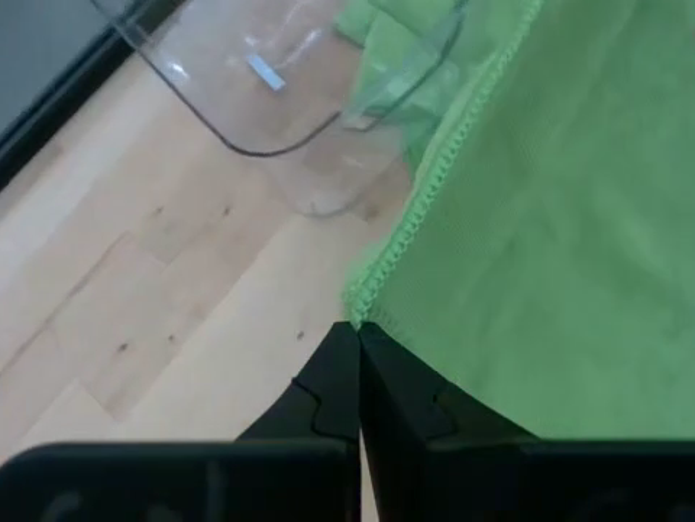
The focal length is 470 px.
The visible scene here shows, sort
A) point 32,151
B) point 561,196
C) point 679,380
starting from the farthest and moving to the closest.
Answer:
point 32,151 > point 561,196 > point 679,380

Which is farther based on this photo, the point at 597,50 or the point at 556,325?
the point at 597,50

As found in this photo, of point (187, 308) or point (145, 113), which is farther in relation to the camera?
point (145, 113)

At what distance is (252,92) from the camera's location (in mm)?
352

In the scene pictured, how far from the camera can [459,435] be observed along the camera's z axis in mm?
59

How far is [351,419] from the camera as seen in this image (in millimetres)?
64

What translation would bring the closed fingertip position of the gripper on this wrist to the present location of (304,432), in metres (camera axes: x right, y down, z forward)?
(-0.007, 0.002, -0.051)

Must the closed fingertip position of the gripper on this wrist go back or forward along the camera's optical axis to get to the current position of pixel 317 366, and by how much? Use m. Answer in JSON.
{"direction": "back", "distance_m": 0.029}

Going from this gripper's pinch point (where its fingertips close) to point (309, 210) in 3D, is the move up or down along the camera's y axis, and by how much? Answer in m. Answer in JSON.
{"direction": "up", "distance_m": 0.053}

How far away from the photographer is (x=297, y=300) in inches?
11.57

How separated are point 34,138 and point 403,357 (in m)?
0.388

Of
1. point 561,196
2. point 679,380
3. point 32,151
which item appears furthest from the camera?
point 32,151

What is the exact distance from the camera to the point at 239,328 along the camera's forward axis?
0.292 meters

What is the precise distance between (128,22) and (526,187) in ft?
1.110

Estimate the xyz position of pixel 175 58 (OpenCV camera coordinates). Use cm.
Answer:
(-14.0, -16.5, 37.2)

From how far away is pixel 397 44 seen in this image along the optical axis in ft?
1.111

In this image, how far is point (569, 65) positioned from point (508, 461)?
319mm

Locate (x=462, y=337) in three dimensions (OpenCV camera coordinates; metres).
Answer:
(0.063, 0.042, 0.265)

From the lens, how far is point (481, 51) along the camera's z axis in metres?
0.317

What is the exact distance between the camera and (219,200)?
1.063 ft

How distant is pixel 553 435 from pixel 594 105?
0.203 m

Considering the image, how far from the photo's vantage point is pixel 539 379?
0.262 metres

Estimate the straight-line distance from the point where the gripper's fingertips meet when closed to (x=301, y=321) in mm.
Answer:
183

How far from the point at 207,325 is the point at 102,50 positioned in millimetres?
250

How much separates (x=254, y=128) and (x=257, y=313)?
5.49 inches

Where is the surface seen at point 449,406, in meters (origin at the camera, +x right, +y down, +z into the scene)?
(0.014, 0.021, 0.067)
